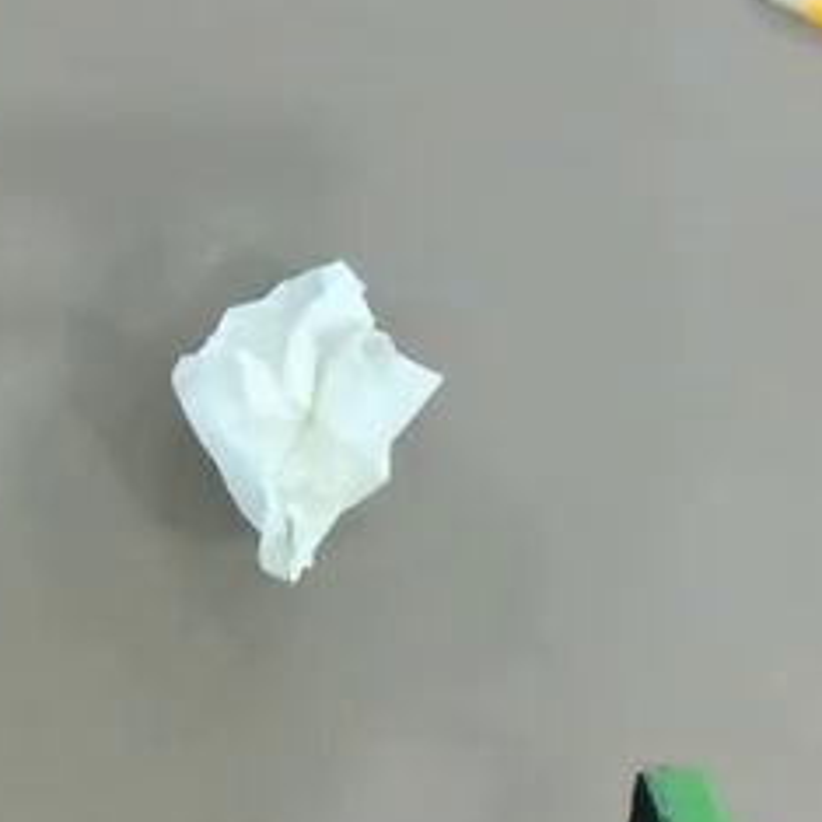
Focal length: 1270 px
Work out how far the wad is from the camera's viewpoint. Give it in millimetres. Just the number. 260
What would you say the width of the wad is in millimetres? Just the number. 47
